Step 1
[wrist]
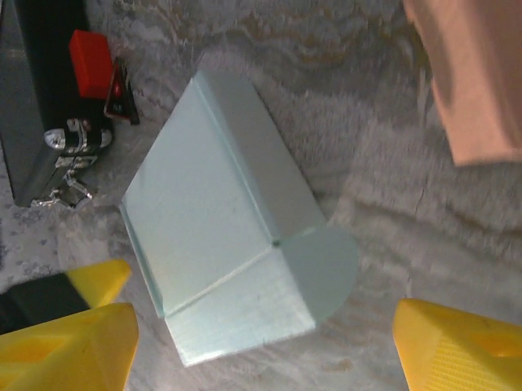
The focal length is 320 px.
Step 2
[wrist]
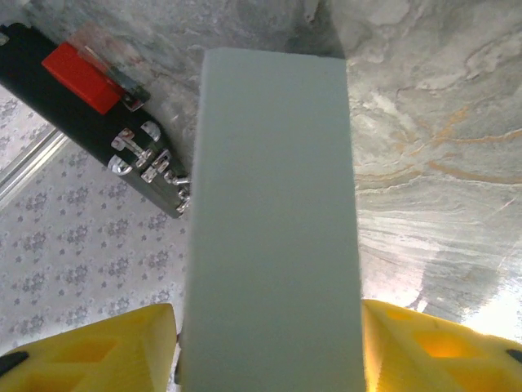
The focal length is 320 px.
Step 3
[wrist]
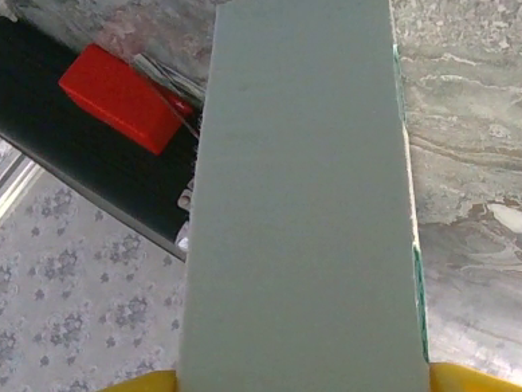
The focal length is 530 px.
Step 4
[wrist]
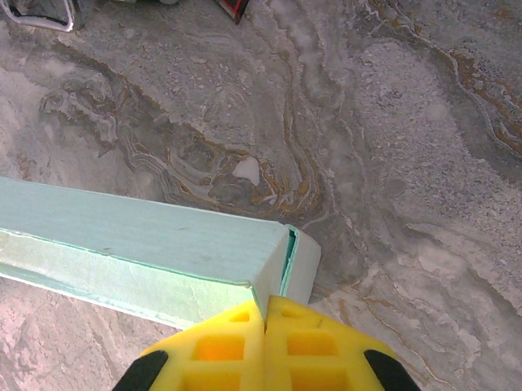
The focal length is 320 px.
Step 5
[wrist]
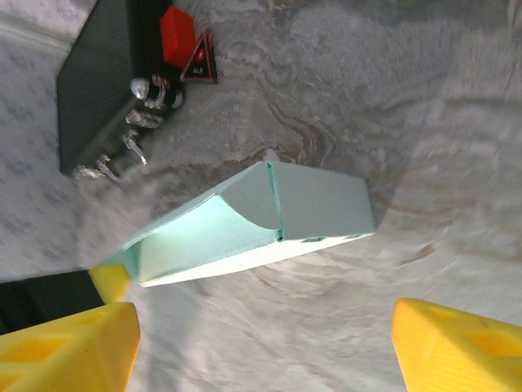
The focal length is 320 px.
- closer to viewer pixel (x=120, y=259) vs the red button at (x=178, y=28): pixel (x=120, y=259)
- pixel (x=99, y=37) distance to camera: 433 millimetres
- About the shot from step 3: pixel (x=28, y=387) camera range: 702 millimetres
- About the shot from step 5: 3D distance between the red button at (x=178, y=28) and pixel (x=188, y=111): 95 millimetres
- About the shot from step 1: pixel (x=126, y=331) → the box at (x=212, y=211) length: 91 millimetres
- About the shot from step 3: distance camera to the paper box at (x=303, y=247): 91 millimetres
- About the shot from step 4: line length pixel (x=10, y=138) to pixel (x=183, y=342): 337 millimetres
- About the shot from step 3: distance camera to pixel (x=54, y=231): 744 millimetres
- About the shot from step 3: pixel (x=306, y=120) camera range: 102 millimetres
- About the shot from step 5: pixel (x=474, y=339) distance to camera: 70 millimetres
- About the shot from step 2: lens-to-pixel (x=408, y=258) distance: 191 millimetres
